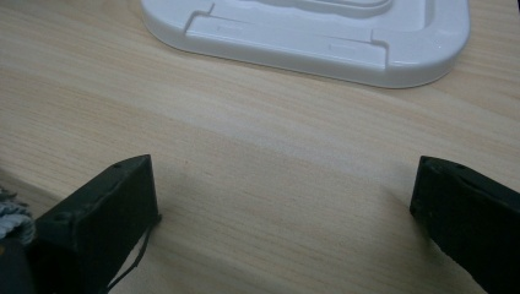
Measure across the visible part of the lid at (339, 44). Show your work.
Physical size ≈ 14.0 cm
Edge pixels: (168, 44), (465, 44)
Apparent size = 465 - 168 = 297 px
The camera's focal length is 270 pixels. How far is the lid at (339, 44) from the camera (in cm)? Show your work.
Depth = focal length × physical size / apparent size = 270 × 14.0 / 297 = 12.7 cm
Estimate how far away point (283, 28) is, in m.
0.127
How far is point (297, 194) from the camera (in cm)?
10.0
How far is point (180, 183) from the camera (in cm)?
10.2
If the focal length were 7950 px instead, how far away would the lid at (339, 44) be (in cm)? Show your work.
Depth = focal length × physical size / apparent size = 7950 × 14.0 / 297 = 374.7 cm
